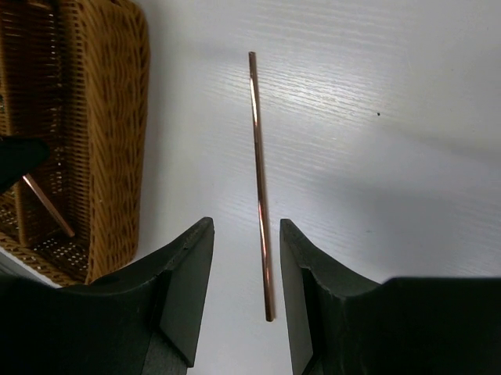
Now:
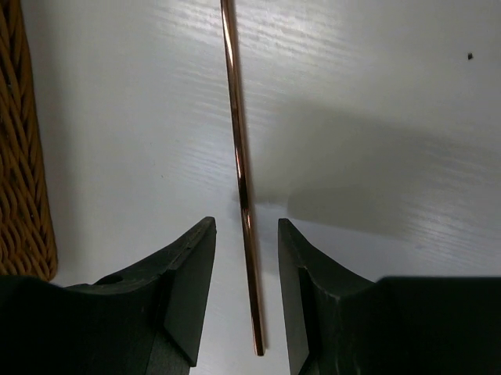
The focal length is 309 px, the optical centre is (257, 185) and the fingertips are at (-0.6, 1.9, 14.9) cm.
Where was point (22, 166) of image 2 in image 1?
[131, 176]
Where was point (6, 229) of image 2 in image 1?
[116, 215]
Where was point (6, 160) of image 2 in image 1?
[125, 170]
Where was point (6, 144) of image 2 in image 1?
[127, 161]
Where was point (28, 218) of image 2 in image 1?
[128, 211]
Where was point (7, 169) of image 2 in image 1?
[124, 176]
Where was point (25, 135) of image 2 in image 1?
[136, 157]
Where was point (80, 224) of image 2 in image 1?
[157, 218]
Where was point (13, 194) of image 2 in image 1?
[124, 194]
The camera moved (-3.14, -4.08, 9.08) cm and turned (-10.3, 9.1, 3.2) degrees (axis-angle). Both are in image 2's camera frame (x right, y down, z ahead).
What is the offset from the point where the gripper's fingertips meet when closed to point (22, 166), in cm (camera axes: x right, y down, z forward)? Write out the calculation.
Same point in image 1: (131, 176)
Lens distortion: small
With the camera's turn undone = (131, 176) rotated by (10.3, -9.1, -3.2) degrees = (64, 126)
Disparity in x = 64 − 22 = 42 px
Pixels from centre = 64 − 257 = -193 px
Depth = (focal length × move right − pixels from centre × move ahead) ÷ disparity = (309 × (-3.14) − (-193) × 9.08) ÷ 42 = (-970.26 − (-1752.44)) ÷ 42 = 782.18 ÷ 42 = 18.6 cm
Right of the camera ≈ -14.4 cm
Down from the camera ≈ -1.1 cm
Offset = (right, down, depth) − fingertips = (-14.4, -1.1, 18.6) − (-0.6, 1.9, 14.9) = (-13.8, -3.0, 3.7) cm
Between the fingers? no
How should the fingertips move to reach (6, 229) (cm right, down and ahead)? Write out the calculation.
Same point in image 1: (116, 215)
Lens distortion: small
With the camera's turn undone = (116, 215) rotated by (10.3, -9.1, -3.2) degrees = (53, 169)
Disparity in y = 169 − 229 = -60 px
Pixels from centre = 169 − 185 = -16 px
Depth = (focal length × move down − pixels from centre × move ahead) ÷ disparity = (309 × (-4.08) − (-16) × 9.08) ÷ (-60) = (-1260.72 − (-145.28)) ÷ (-60) = -1115.44 ÷ (-60) = 18.6 cm
Right of the camera ≈ -15.4 cm
Down from the camera ≈ 2.7 cm
Offset = (right, down, depth) − fingertips = (-15.4, 2.7, 18.6) − (-0.6, 1.9, 14.9) = (-14.8, 0.8, 3.7) cm
Between the fingers? no
